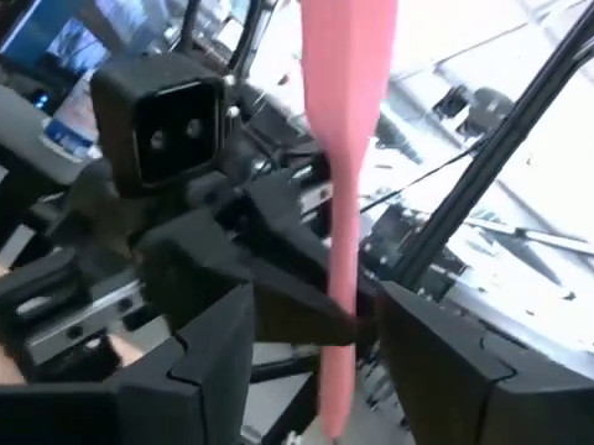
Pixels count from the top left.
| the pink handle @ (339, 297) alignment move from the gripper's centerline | 1.2cm right / 1.3cm down |
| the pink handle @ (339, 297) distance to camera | 13.5cm |
